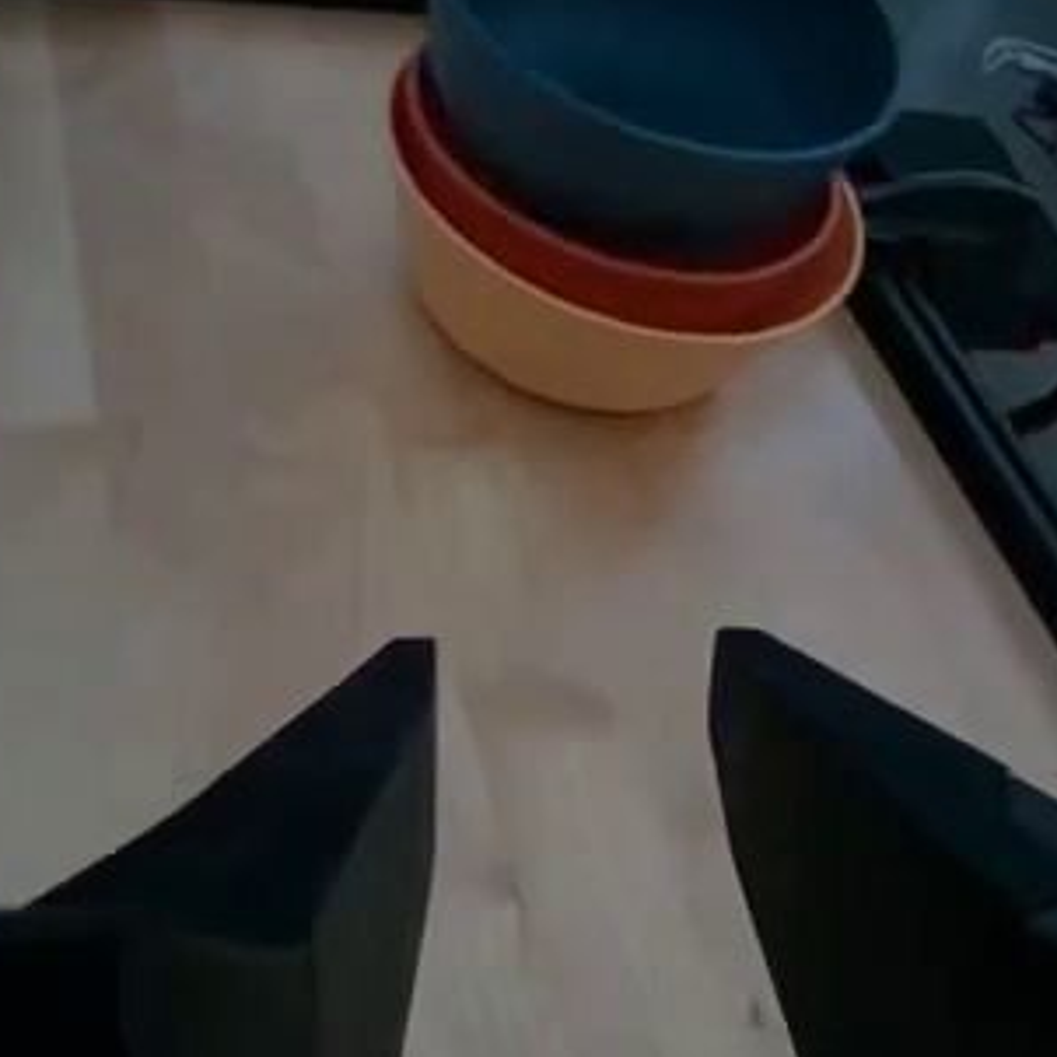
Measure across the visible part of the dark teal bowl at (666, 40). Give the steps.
Actual size ≈ 14.6 cm
Edge pixels: (429, 53), (897, 64)
Apparent size = sqrt((897 - 429)^2 + (64 - 53)^2) = 468 px
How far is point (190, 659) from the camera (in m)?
0.31
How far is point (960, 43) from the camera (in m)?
2.71
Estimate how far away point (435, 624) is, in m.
0.33
